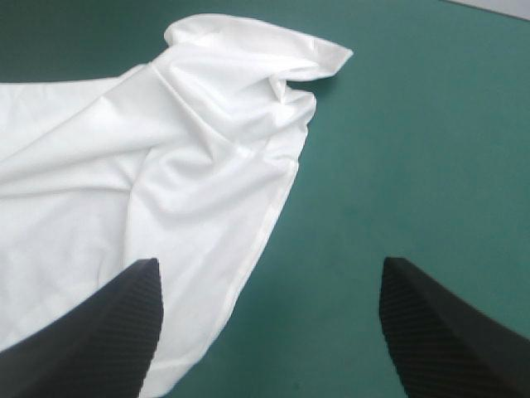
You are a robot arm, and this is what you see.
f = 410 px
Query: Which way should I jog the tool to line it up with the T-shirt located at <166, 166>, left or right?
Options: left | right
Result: left
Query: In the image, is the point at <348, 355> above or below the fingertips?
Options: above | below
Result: below
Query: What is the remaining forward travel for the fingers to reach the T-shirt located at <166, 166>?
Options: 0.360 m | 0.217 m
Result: 0.217 m
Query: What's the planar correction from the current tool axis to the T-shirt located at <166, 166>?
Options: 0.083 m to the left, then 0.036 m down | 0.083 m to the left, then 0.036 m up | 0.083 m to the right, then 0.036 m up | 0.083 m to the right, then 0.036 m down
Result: 0.083 m to the left, then 0.036 m down
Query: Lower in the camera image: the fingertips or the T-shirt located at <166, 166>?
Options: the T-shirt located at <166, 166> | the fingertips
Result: the fingertips
